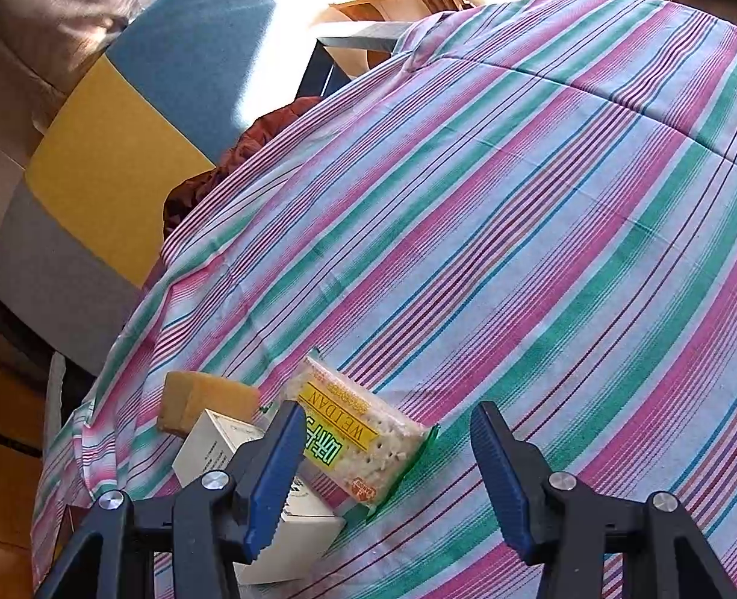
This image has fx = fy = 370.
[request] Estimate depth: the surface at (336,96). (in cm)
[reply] 40.2 cm
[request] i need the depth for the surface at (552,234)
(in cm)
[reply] 19.2 cm
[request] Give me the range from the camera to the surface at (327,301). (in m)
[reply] 0.260 m
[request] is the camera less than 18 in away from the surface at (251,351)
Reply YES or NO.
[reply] YES
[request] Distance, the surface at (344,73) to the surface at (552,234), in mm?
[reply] 780 mm
